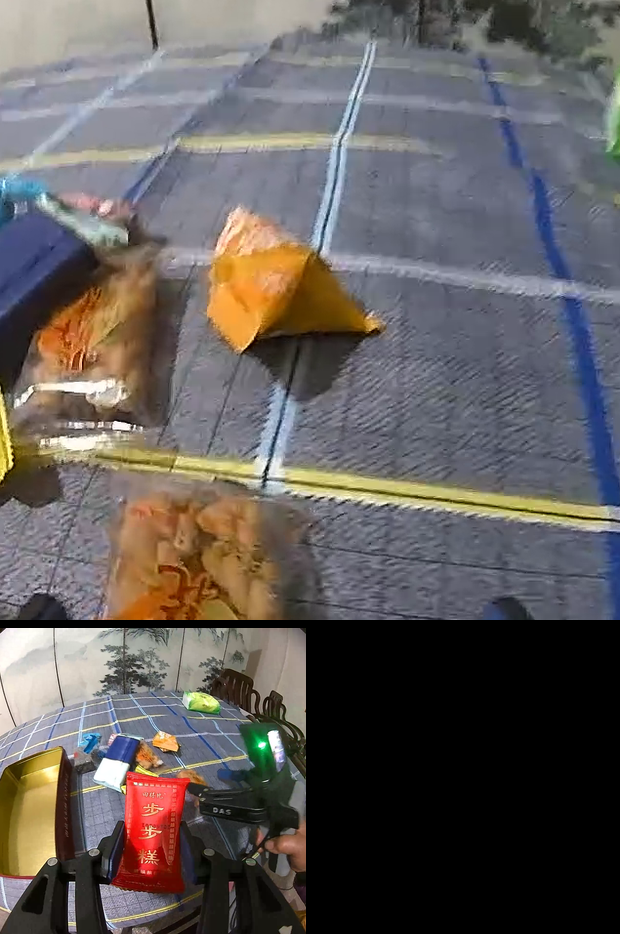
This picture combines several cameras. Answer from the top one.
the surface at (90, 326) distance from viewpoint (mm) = 195
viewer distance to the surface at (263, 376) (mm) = 199
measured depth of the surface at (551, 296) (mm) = 233
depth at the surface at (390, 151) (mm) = 342
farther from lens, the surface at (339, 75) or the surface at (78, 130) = surface at (339, 75)
